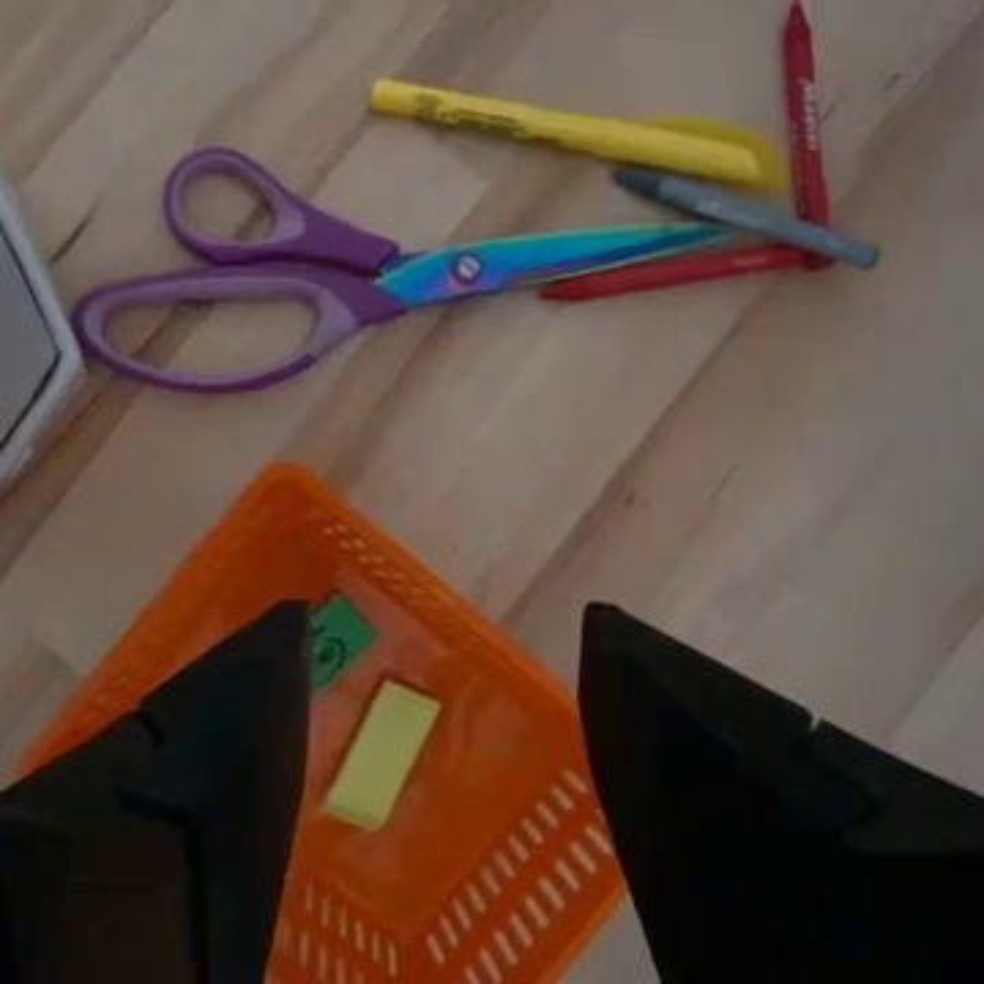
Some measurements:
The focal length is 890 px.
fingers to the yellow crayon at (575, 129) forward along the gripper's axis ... 0.208 m
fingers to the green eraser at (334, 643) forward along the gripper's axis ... 0.152 m
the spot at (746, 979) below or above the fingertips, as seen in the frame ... below
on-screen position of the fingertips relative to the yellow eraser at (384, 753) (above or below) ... above
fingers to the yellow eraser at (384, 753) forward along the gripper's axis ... 0.143 m
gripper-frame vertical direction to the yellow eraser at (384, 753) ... down
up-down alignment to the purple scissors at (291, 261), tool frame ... up 0.031 m
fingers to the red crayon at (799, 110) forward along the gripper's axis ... 0.223 m
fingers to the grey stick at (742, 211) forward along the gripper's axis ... 0.205 m
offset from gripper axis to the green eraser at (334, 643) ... left 0.024 m, then down 0.083 m
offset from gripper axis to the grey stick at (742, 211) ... right 0.107 m, then up 0.046 m
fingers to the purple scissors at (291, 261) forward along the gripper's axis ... 0.189 m
